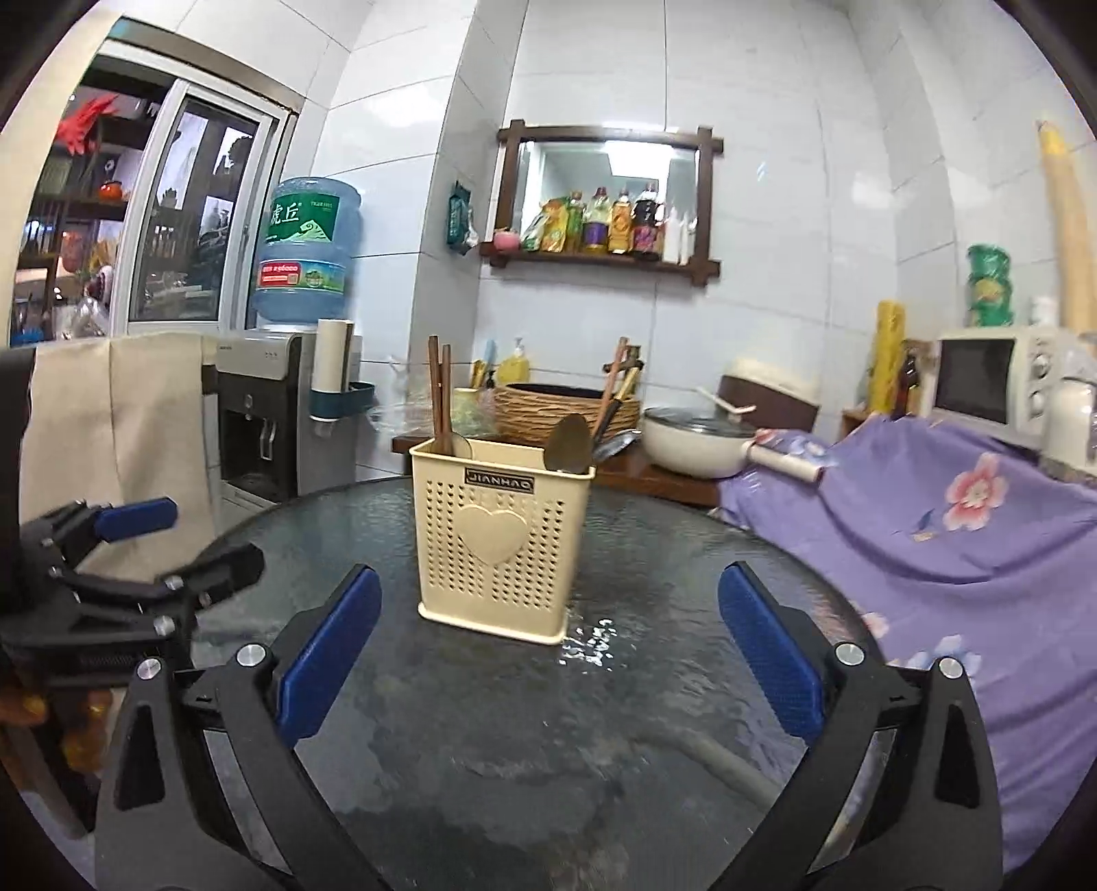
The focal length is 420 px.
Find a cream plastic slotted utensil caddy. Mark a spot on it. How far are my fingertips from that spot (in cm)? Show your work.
Where the fingertips would meet: at (551, 558), depth: about 12.9 cm
Cream plastic slotted utensil caddy: at (497, 521), depth: about 31.8 cm
Forward = object depth - fingertip depth = 31.8 - 12.9 = 18.9 cm
Right of the fingertips: about -4.0 cm
Down from the fingertips: about 2.4 cm
Straight-line distance = sqrt(forward^2 + right^2 + down^2) = sqrt(18.9^2 + (-4.0)^2 + 2.4^2) = 19.5 cm
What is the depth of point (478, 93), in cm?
102.6
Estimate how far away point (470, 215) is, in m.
1.107
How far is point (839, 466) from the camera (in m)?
0.781
